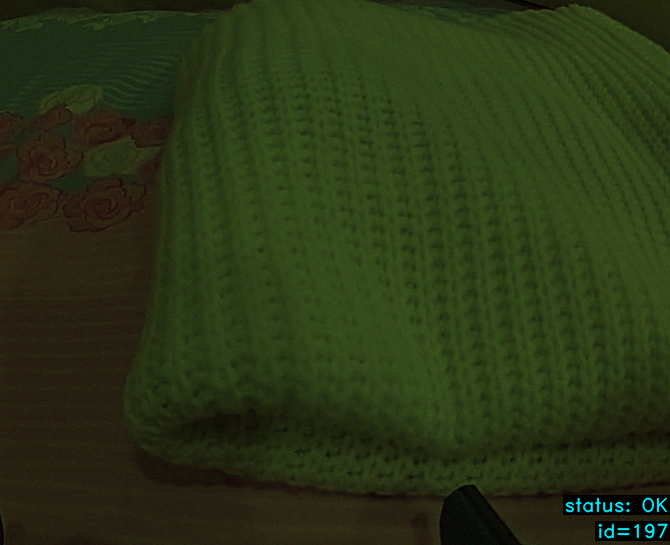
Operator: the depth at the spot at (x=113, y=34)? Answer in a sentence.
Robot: The camera is 34.7 centimeters from the spot at (x=113, y=34).
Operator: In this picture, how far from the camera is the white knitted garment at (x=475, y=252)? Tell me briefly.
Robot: Looks like 13.6 centimeters.
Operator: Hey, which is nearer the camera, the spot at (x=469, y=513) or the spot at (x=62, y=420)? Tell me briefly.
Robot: Should be the spot at (x=469, y=513).
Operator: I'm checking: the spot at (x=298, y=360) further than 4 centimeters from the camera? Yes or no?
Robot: yes
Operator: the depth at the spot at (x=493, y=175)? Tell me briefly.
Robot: Somewhere near 14.4 centimeters.
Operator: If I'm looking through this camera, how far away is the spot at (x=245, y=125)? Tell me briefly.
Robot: 13.7 centimeters or so.
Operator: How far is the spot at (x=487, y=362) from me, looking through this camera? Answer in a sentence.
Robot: That's 12.6 centimeters.
